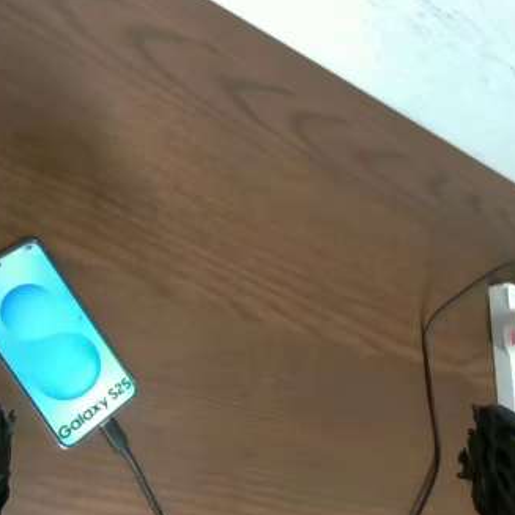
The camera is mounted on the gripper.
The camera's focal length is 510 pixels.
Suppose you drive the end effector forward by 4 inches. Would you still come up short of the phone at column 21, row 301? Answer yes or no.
yes
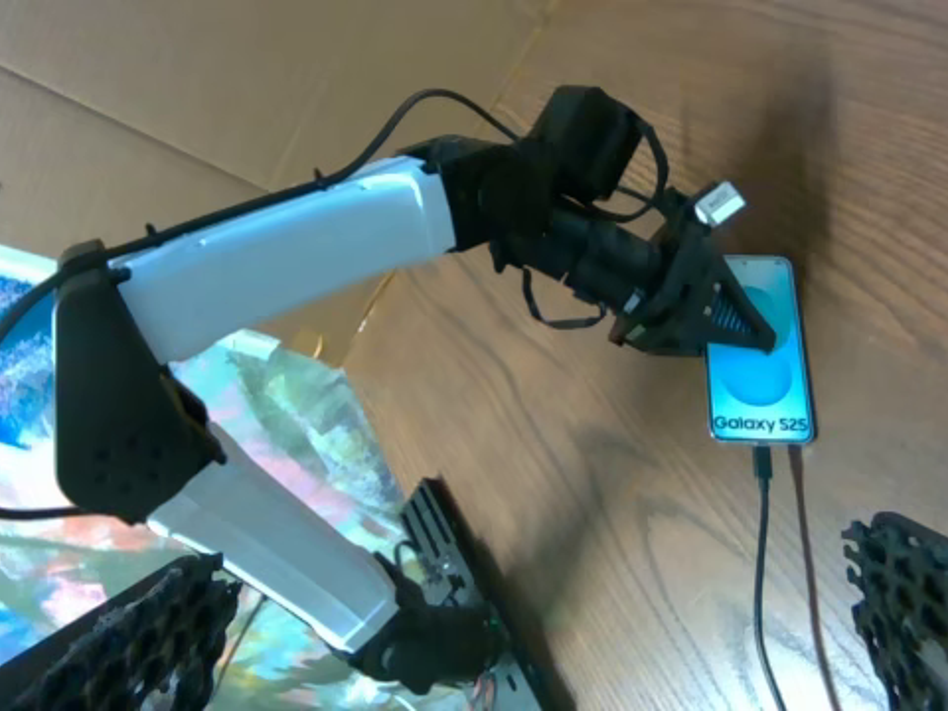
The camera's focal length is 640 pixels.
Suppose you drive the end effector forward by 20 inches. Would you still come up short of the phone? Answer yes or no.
no
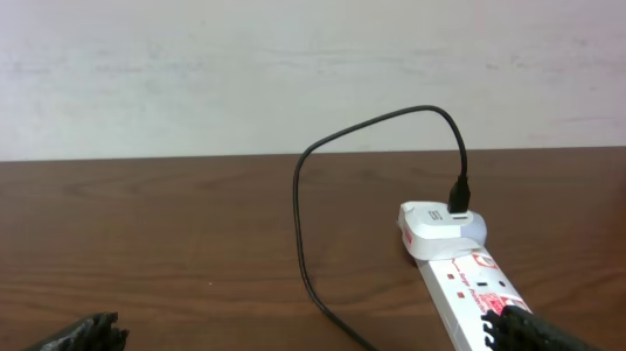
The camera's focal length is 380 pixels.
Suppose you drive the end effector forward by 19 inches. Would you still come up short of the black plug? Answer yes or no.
no
